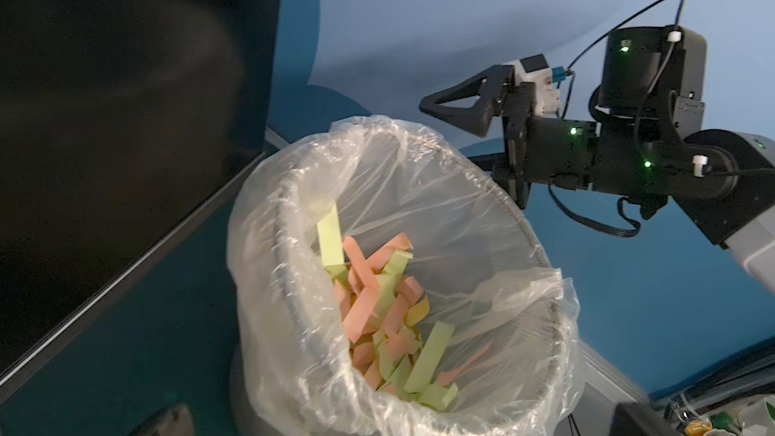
**What is the depth gap between the gripper fingertips and the pale green sticky note seen at x=440, y=336, along the approach direction only?
Options: 25.9 cm | 98.2 cm | 191.0 cm | 50.5 cm**
25.9 cm

**How much space is there between your fingertips and the pink sticky note seen at x=363, y=308?
Options: 36.1 cm | 19.6 cm**
36.1 cm

**Lateral shift needed to align the end effector with the pale green sticky note seen at x=440, y=336?
Options: left by 3.6 cm | right by 3.6 cm**
right by 3.6 cm

